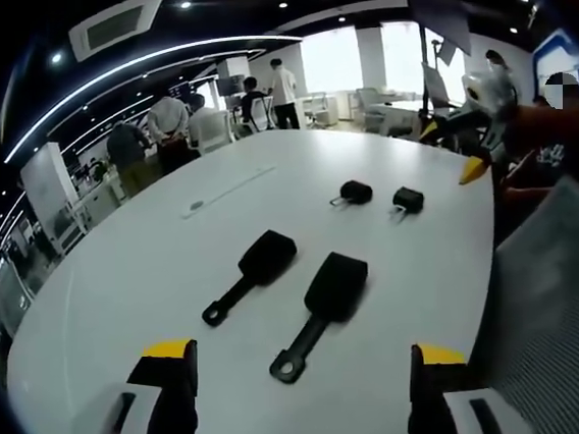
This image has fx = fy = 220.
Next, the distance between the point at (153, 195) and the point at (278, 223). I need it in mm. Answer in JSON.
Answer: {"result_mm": 606}
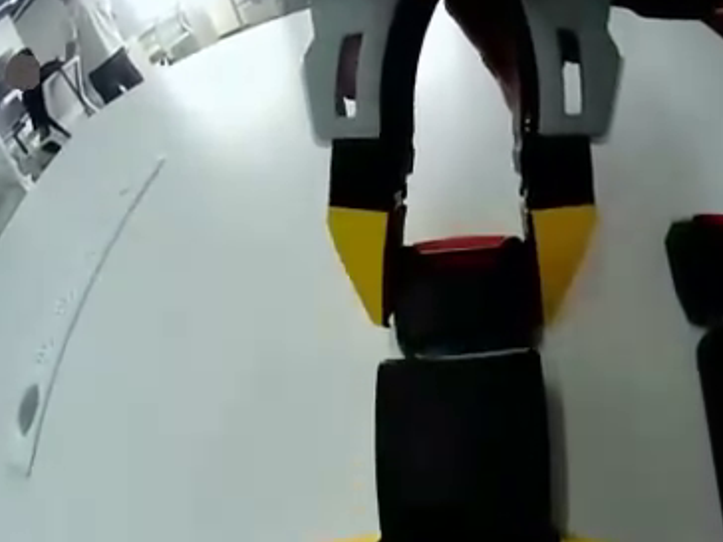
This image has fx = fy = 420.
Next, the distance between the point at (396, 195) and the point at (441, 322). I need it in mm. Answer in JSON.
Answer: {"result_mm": 46}
